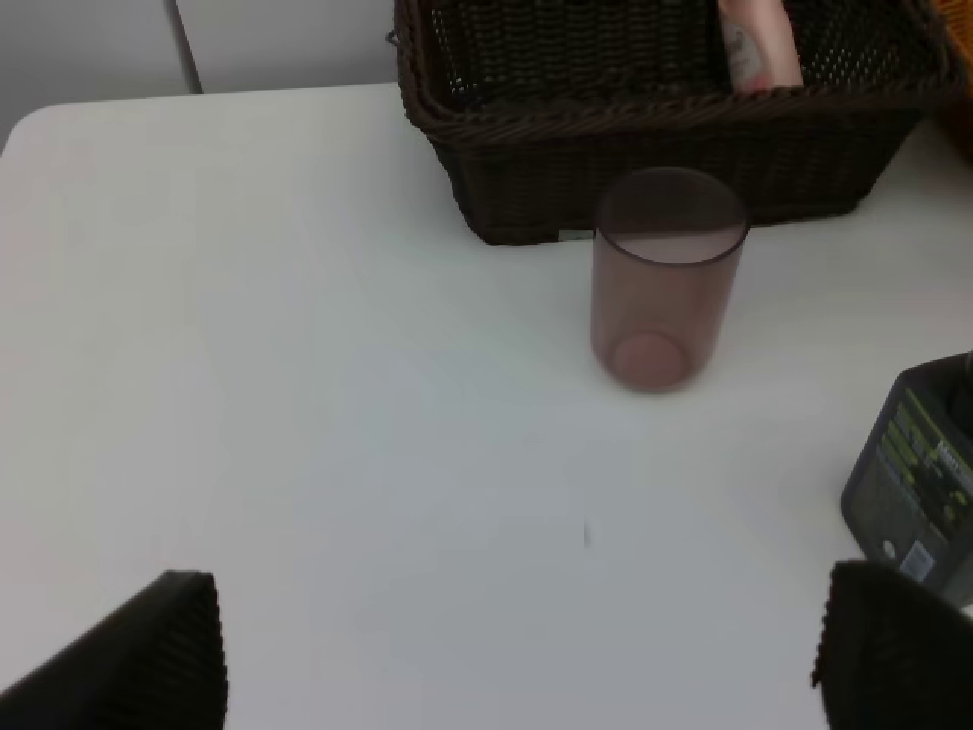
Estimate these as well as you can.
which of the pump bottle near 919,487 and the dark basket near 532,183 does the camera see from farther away dark basket
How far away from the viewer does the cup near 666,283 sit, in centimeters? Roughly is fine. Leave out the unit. 41
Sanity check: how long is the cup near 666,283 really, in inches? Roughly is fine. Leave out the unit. 4
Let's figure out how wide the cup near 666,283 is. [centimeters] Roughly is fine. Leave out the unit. 6
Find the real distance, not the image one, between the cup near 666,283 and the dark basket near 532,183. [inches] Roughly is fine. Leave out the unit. 5
